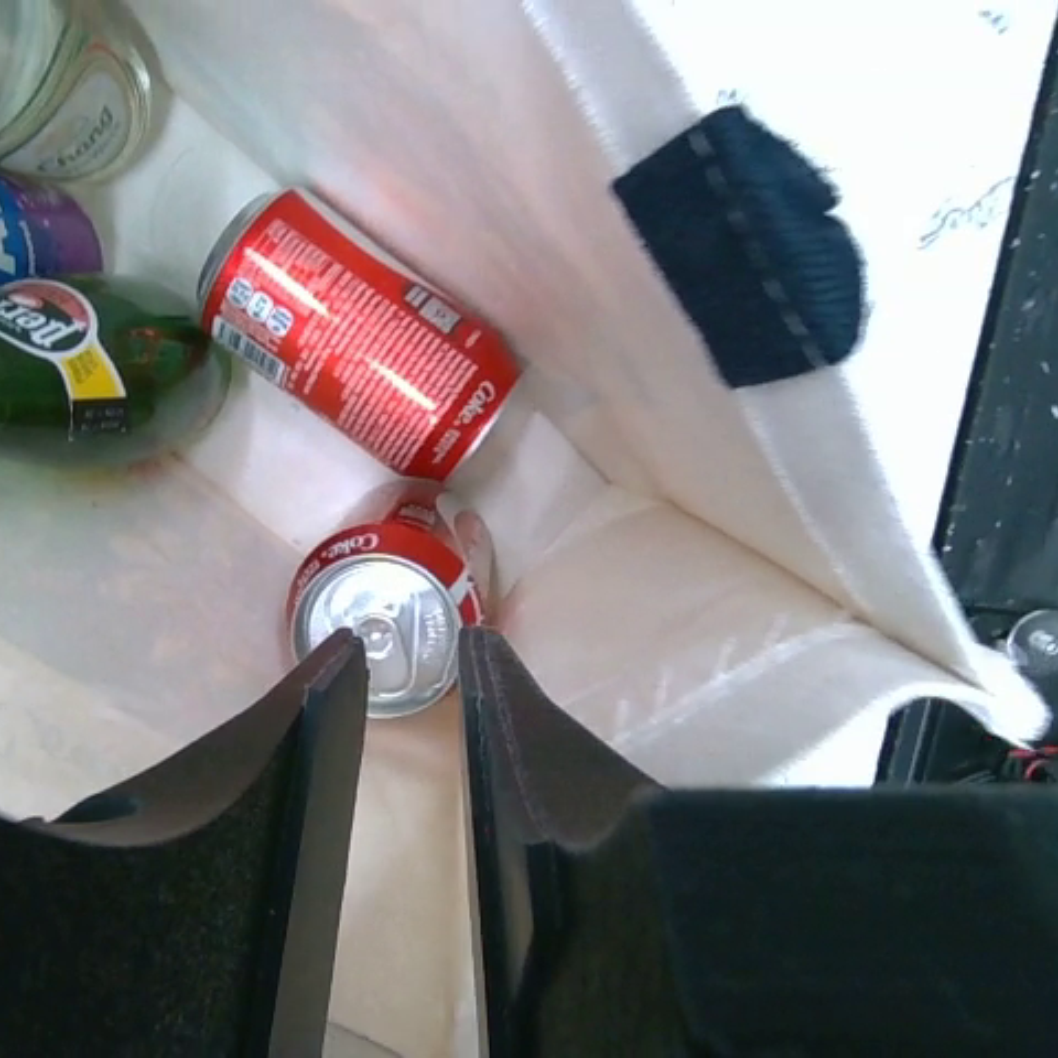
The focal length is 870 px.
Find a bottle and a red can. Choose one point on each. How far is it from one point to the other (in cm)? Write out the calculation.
Bottle: at (84, 369), depth ≈ 25.3 cm
Red can: at (404, 578), depth ≈ 26.5 cm
Gap in the image plane ≈ 11.2 cm
Depth gap = 26.5 - 25.3 = 1.2 cm
Straight-line distance = √(gap in the image plane² + depth gap²) = √(11.2² + 1.2²) = 11.3 cm
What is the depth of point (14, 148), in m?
0.27
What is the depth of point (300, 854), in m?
0.08
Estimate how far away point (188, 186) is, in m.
0.35
